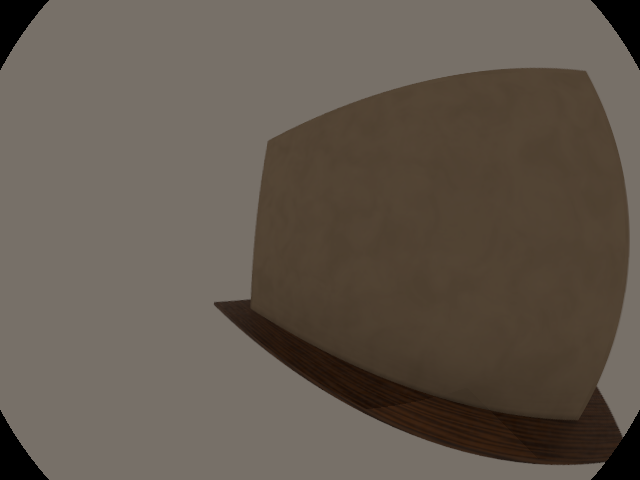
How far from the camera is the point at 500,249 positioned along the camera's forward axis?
42.49 inches

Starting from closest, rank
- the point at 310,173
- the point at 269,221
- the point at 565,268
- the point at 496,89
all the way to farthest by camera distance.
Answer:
the point at 565,268, the point at 496,89, the point at 310,173, the point at 269,221

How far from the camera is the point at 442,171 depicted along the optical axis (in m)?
1.389

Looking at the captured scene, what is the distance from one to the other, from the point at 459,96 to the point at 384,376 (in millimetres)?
2426

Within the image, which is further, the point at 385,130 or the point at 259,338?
the point at 259,338

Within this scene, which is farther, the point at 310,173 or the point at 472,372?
the point at 310,173

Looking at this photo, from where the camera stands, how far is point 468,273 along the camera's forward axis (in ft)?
4.027

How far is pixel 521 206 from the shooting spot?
38.47 inches

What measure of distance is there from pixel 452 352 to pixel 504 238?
0.868 m

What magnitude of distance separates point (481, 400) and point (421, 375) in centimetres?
55.3

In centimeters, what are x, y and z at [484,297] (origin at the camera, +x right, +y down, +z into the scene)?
(109.2, 38.2, 112.7)

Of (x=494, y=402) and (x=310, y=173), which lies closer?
(x=494, y=402)

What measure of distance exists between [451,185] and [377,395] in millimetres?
1652

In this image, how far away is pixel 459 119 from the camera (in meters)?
1.267

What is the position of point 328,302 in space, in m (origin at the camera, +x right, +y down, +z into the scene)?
(0.083, 0.611, 2.075)

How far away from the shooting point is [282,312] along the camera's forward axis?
2.574 meters

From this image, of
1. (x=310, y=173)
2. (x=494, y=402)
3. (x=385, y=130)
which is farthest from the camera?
(x=310, y=173)

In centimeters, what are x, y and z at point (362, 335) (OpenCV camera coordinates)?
(37.4, 84.1, 177.3)

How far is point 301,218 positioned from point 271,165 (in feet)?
3.700

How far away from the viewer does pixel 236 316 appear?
2715 mm

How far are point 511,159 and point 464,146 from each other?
37.4 cm

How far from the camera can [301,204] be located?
2.456 meters

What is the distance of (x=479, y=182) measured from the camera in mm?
1192
